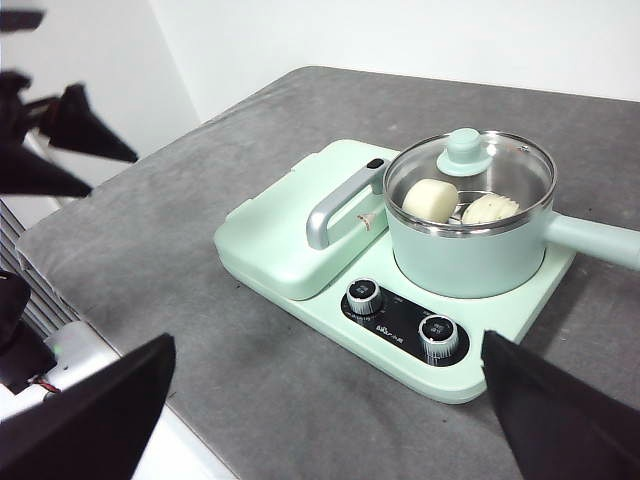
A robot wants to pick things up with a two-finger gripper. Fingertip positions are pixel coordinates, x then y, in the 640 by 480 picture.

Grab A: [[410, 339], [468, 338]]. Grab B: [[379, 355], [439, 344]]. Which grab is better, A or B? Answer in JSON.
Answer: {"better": "A", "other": "finger_hits_object"}

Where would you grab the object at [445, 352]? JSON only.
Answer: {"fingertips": [[408, 340], [470, 338]]}

